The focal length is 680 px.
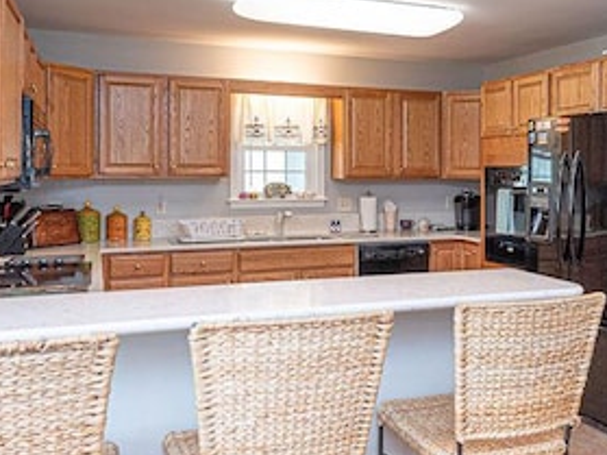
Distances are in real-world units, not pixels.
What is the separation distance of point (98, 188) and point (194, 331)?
4.25m

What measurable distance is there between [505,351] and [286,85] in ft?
13.7

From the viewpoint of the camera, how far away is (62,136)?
16.1ft

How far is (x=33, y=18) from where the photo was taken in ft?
15.4

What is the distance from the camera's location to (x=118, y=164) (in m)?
5.15

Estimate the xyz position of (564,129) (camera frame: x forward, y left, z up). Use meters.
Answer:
(3.94, -1.58, 0.59)

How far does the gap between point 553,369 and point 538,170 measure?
2661mm

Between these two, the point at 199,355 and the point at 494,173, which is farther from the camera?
the point at 494,173

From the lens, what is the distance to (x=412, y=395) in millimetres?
2225

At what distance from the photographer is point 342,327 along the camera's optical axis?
1.55 metres

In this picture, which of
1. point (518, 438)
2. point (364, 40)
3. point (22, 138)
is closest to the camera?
point (518, 438)

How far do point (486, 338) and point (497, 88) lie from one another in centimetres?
363

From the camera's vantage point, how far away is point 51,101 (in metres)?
4.74

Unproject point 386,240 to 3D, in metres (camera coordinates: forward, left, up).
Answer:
(5.41, -0.67, -0.09)

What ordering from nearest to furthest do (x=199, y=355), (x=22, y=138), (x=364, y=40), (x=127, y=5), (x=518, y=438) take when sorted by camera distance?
(x=199, y=355)
(x=518, y=438)
(x=22, y=138)
(x=127, y=5)
(x=364, y=40)

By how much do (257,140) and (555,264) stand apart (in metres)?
2.78

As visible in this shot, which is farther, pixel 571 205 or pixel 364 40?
pixel 364 40

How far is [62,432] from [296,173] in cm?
464

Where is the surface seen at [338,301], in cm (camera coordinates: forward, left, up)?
(184, -10, -19)

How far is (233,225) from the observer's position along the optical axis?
562 cm

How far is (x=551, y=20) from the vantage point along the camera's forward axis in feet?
14.2

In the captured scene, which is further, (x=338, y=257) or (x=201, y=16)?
(x=338, y=257)

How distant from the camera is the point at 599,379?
3.82 m
